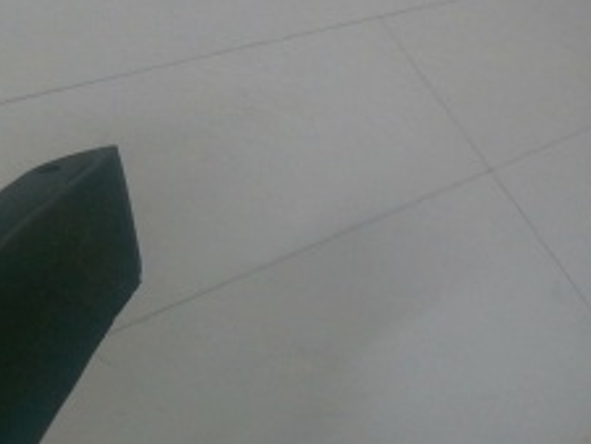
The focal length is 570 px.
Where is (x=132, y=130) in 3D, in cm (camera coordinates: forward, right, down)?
(21.2, -5.7, -3.3)

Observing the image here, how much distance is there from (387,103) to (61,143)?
0.409 ft

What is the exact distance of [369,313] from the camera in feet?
0.629

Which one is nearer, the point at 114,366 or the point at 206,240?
the point at 114,366

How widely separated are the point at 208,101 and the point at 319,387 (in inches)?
4.55

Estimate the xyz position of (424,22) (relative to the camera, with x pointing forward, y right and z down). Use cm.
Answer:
(26.9, 6.2, -9.6)

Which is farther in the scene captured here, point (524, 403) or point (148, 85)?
point (148, 85)

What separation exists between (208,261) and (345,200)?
0.055m

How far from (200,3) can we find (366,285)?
14.1 centimetres

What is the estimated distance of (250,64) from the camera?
237 mm

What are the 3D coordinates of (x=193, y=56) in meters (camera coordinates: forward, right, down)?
(0.234, -0.040, -0.066)

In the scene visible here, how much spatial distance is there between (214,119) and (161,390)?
10.1 cm

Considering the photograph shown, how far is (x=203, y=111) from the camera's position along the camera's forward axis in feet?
0.727

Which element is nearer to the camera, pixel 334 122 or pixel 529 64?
pixel 334 122

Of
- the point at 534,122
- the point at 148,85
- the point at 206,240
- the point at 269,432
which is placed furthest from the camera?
the point at 534,122

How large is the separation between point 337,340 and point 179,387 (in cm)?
5.0

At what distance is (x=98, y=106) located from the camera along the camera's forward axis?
214mm

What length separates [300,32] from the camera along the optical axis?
25.1 centimetres

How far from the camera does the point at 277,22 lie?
0.825 feet

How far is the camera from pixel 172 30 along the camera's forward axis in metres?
0.238

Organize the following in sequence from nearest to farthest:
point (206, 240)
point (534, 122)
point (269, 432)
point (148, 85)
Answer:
point (269, 432)
point (206, 240)
point (148, 85)
point (534, 122)

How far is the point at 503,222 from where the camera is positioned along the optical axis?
22.0cm

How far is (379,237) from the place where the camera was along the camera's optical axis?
20.7cm
